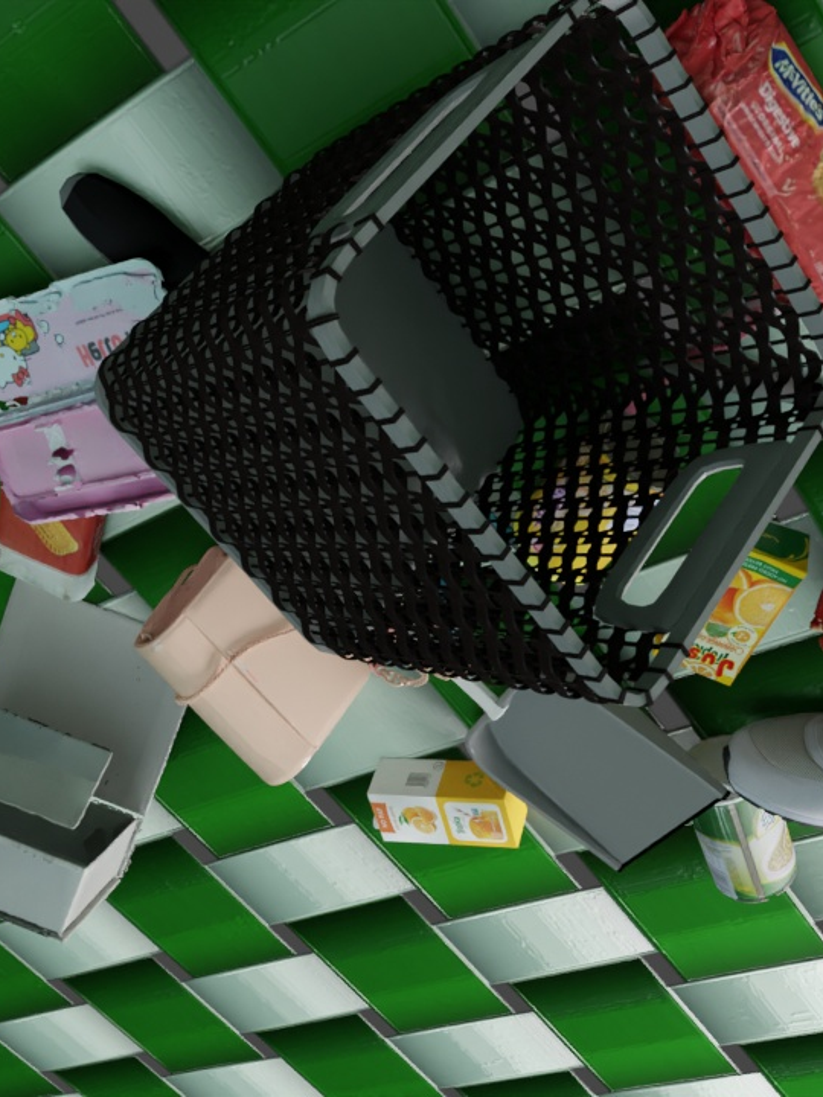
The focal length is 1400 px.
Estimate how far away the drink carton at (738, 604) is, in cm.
93.6
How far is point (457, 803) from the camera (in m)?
1.12
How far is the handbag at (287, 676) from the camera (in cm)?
97.8
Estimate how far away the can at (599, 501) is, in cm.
89.1
